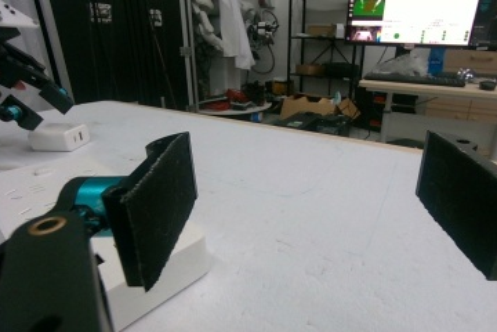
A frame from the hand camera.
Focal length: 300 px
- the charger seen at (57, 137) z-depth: 38.6 centimetres
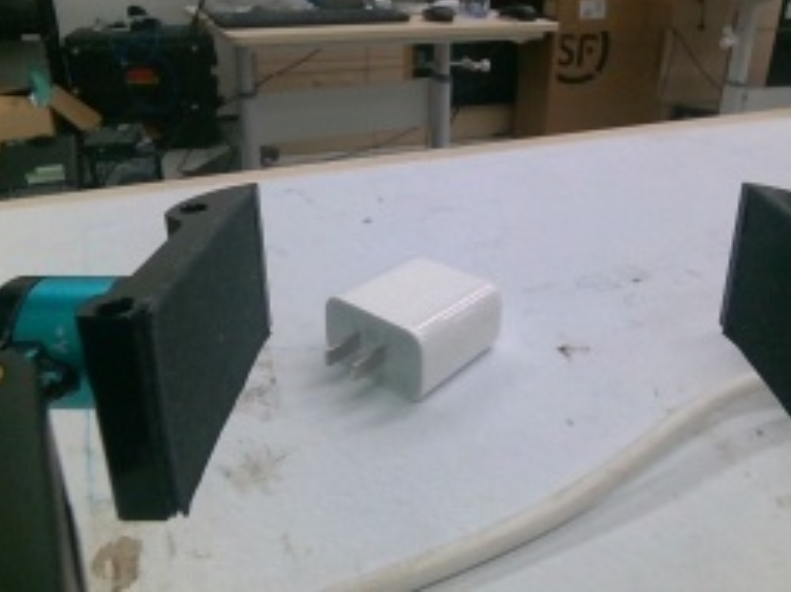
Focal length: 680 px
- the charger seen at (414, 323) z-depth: 22.8 centimetres
